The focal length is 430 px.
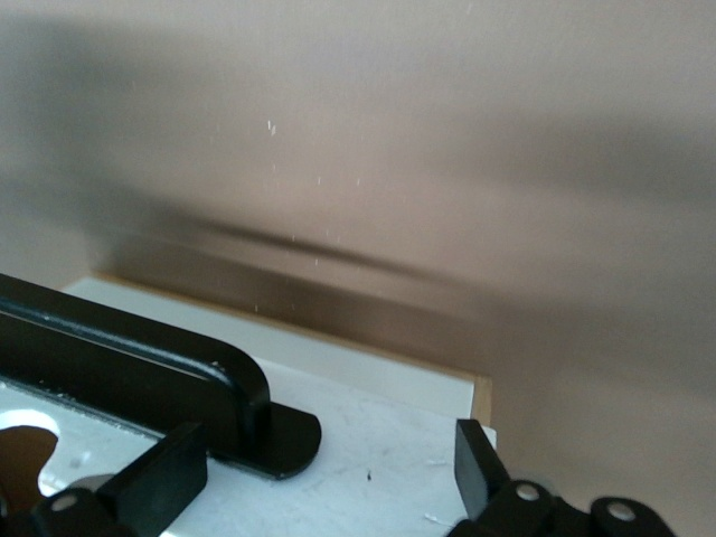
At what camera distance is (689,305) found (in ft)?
0.771

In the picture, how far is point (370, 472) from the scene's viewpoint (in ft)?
0.509

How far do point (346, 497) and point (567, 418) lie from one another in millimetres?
205

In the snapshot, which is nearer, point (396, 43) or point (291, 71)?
point (396, 43)

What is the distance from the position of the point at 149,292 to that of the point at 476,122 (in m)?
0.278

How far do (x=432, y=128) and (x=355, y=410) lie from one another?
5.99 inches

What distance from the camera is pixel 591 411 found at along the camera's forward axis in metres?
0.283

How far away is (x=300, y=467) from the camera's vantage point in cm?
15.0

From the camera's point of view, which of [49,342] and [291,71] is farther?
[291,71]

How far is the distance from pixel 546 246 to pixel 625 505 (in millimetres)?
169

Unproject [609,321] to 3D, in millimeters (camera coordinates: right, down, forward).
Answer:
(146, 30, 252)

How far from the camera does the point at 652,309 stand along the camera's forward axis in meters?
0.242

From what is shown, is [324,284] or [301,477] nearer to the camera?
[301,477]

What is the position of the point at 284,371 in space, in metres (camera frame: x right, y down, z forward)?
(-0.034, 0.046, 0.194)

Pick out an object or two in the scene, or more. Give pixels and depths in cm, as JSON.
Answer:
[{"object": "panel", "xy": [380, 449], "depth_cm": 16.3}]

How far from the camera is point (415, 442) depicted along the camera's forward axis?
16.7cm

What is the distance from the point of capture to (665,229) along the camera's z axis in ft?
0.729

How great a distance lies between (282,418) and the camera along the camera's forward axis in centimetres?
16.3
